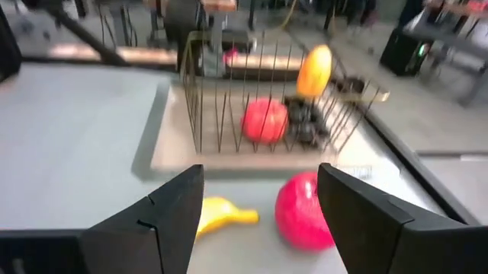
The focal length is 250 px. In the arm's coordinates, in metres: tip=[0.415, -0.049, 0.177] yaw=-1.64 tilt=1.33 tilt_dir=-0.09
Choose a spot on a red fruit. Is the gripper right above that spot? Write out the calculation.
Red fruit: at (300, 221)
Going straight down, the gripper lands: below the image
Gap right in the image ≈ 0.061 m
Gap up in the image ≈ 0.074 m
Image right, in the arm's axes = (cos(yaw), sin(yaw)) = (cos(-1.64), sin(-1.64)) = (-0.069, -0.998)
Image up, in the arm's axes = (-sin(yaw), cos(yaw)) = (0.998, -0.069)
Move = gap right × image right + gap up × image up = 0.061 × (-0.069, -0.998) + 0.074 × (0.998, -0.069) = (0.070, -0.066) m
New position = tip + move = (0.415, -0.049) + (0.070, -0.066) = (0.485, -0.115) m
Distance to move = √(0.070² + (-0.066)²) = 0.096 m
Lined up (within 0.02 m)? 0.096 ≥ 0.02, so no
